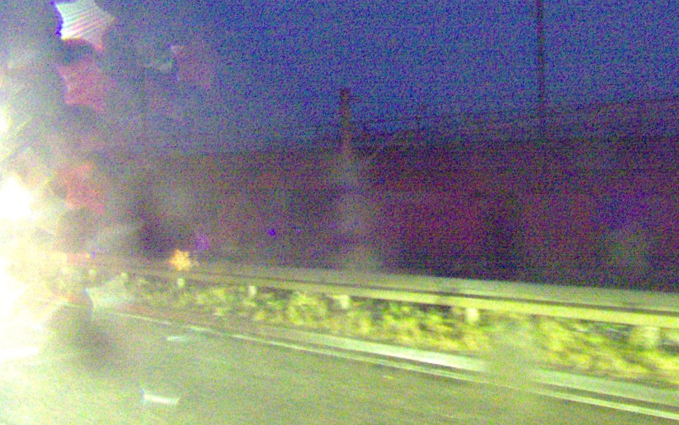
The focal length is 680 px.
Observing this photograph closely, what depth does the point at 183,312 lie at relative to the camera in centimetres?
1001

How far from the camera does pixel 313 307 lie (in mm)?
9230

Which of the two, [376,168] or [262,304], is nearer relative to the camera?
[262,304]

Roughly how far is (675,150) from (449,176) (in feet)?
25.8

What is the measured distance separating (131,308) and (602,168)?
39.8 feet

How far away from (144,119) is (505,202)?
3037 centimetres

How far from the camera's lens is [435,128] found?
31546mm

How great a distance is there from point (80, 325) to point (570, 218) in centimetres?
2100

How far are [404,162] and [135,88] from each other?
96.8 feet

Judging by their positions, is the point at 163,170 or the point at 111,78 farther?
the point at 111,78

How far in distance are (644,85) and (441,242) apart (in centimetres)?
1164

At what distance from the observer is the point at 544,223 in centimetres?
2725

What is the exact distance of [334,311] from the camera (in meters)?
8.71

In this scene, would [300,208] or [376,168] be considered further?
[300,208]

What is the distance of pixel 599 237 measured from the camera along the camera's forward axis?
83.2 ft

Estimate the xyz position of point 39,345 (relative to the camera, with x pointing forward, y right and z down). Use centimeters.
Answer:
(1819, -769, 334)

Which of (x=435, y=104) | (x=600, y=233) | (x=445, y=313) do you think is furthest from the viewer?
(x=600, y=233)

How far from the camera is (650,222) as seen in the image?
23788 mm

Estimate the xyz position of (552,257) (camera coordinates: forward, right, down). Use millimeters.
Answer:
(27008, 8714, 1781)

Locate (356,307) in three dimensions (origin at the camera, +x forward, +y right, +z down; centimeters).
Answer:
(897, 24, 123)

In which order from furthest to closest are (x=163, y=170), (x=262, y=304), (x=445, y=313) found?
1. (x=163, y=170)
2. (x=262, y=304)
3. (x=445, y=313)

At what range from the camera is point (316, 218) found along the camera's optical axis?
38942 mm

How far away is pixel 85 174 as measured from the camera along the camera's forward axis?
38177mm
